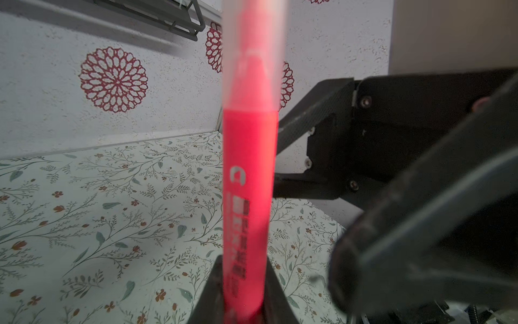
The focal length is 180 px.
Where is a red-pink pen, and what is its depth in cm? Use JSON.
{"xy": [252, 18], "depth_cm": 4.0}
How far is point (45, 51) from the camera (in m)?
0.388
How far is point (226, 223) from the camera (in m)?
0.057
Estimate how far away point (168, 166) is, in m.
0.558
